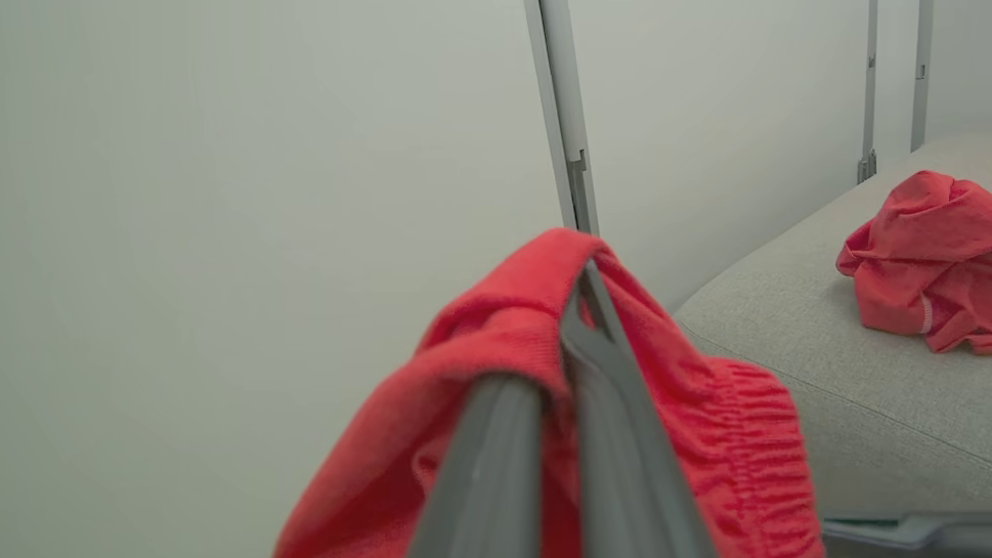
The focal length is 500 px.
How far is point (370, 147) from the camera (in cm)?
57.2
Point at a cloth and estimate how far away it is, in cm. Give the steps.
Location: (954, 263)
Opposite edges: (927, 345), (986, 190)
Span in pixels = √((986 - 927)² + (345 - 190)²) = 166 px
Real span ≈ 14.5 cm
Distance from the camera = focal length × real span / span in pixels = 500 × 14.5 / 166 = 43.7 cm
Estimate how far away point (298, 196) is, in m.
0.531
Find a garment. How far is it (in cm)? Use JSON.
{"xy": [727, 412], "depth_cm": 10.2}
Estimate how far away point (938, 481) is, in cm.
37.6
